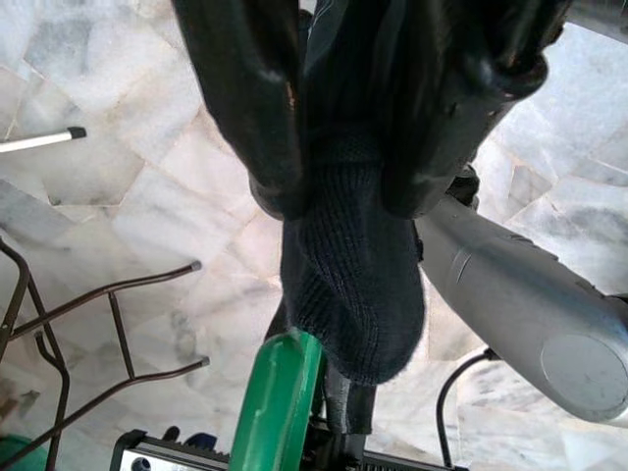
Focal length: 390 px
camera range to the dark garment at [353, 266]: 3.2 inches
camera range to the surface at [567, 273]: 11.5 inches
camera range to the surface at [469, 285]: 12.9 inches
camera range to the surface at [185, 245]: 42.4 inches
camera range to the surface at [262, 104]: 2.4 inches
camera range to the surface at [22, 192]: 40.7 inches
